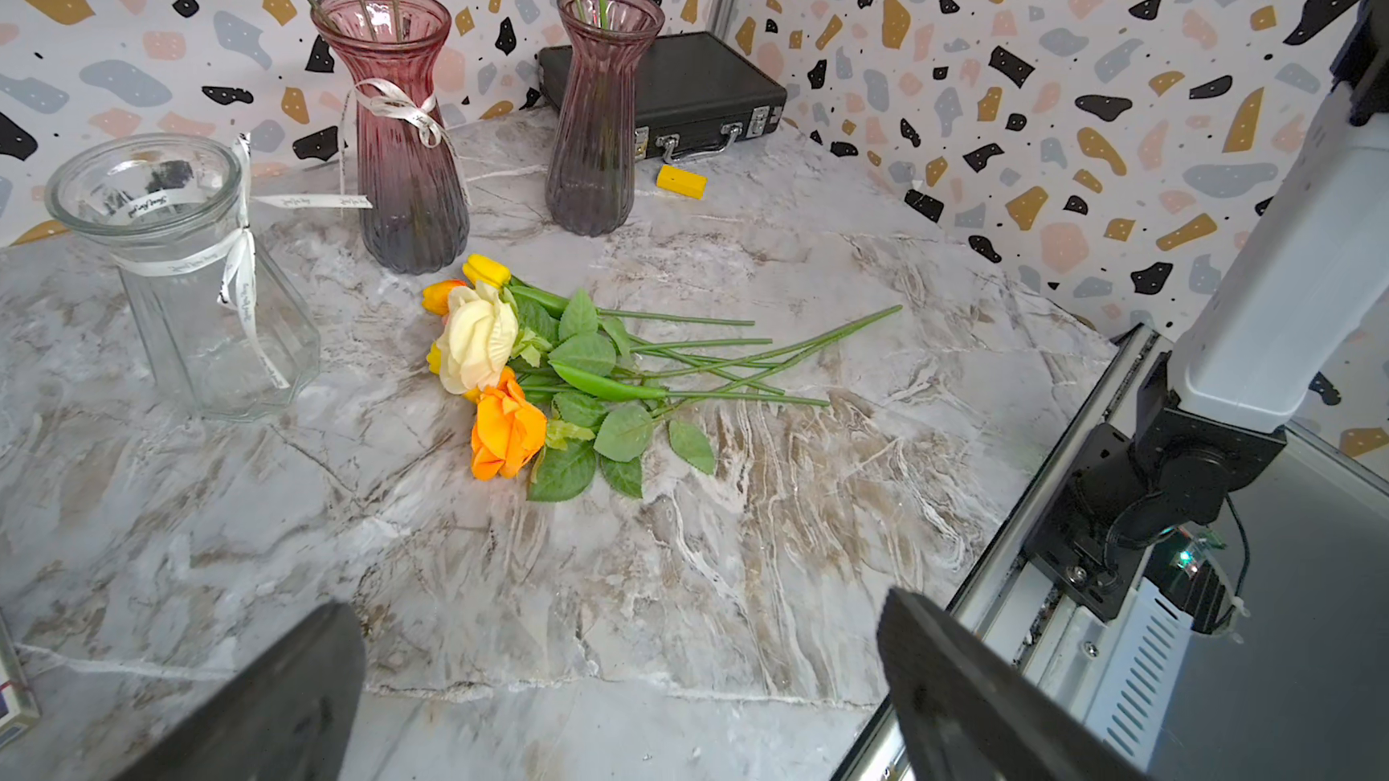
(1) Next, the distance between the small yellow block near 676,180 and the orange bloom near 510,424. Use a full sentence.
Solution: The vector from the small yellow block near 676,180 to the orange bloom near 510,424 has a length of 390 mm.
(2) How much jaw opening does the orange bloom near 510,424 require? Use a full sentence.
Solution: Edge to edge, the orange bloom near 510,424 spans 51 mm.
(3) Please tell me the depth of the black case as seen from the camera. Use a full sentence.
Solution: From where the picture was taken, the black case is about 705 mm away.
